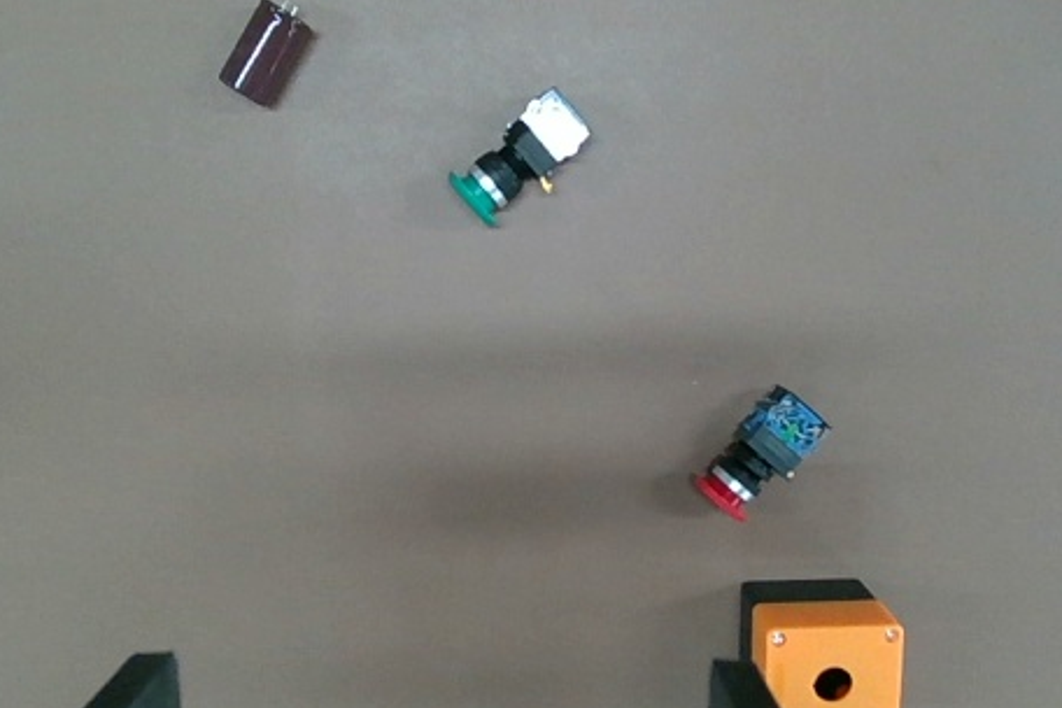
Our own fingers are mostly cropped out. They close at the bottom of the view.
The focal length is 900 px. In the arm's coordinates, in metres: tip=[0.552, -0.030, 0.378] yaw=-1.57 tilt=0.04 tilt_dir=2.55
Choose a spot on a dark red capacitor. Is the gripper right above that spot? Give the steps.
Dark red capacitor: pixel (275, 38)
Spot straight below the gripper: (500, 357)
Offset right in the image ≈ -0.118 m
Offset up in the image ≈ 0.181 m
Image right, in the arm's axes = (cos(yaw), sin(yaw)) = (cos(-1.57), sin(-1.57)) = (0.001, -1.000)
Image up, in the arm's axes = (-sin(yaw), cos(yaw)) = (1.000, 0.001)
Move = offset right * image right + offset up * image up = -0.118 * (0.001, -1.000) + 0.181 * (1.000, 0.001) = (0.181, 0.118) m
New position = tip + move = (0.552, -0.030) + (0.181, 0.118) = (0.733, 0.088) m
Distance to move = sqrt(0.181^2 + 0.118^2) = 0.216 m
Lined up (within 0.02 m)? 0.216 >= 0.02, so no
